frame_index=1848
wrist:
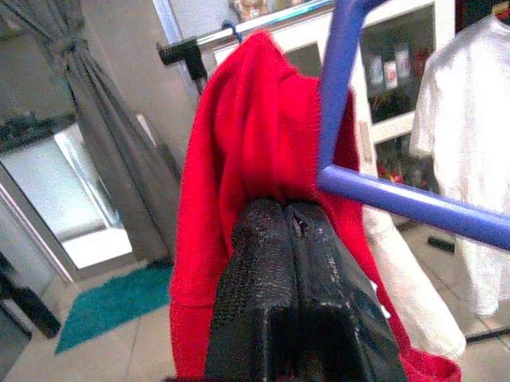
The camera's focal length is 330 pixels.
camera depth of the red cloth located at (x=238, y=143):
8.9 cm
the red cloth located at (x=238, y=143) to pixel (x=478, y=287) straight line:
78.5 cm
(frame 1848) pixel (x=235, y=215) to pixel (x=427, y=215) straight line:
5.1 cm
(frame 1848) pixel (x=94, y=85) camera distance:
107.2 cm
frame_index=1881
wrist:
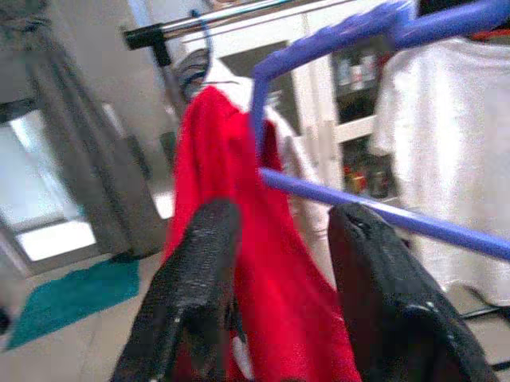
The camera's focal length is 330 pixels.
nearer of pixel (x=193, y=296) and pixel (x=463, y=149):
pixel (x=193, y=296)
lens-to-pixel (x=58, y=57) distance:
103.6 cm
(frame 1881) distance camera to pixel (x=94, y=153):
114.7 cm
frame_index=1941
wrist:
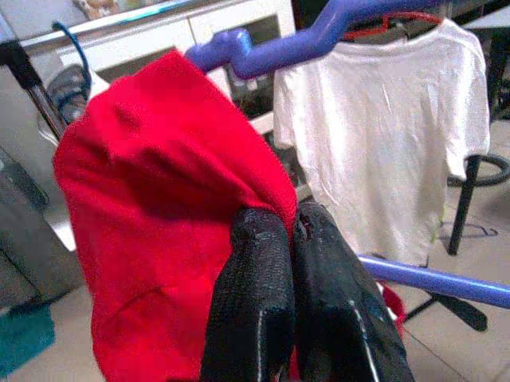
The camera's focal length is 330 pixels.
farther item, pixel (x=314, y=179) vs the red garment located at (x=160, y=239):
pixel (x=314, y=179)
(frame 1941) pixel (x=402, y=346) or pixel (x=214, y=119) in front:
pixel (x=402, y=346)
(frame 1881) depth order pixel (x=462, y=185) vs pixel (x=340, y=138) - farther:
pixel (x=340, y=138)
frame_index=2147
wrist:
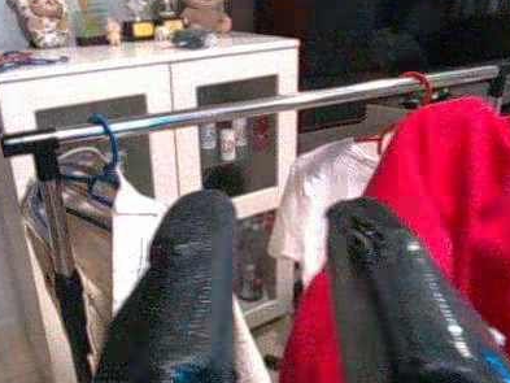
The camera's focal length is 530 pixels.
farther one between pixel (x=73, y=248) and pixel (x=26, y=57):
pixel (x=26, y=57)
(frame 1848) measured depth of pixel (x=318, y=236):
7.1 cm
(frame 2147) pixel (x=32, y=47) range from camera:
126.2 cm
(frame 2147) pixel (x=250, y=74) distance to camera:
120.5 cm
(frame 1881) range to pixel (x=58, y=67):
103.9 cm
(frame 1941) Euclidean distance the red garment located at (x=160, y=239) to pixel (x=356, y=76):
60.2 cm
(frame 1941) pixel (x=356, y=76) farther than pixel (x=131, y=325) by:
49.3 cm
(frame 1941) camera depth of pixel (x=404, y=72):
59.0 cm
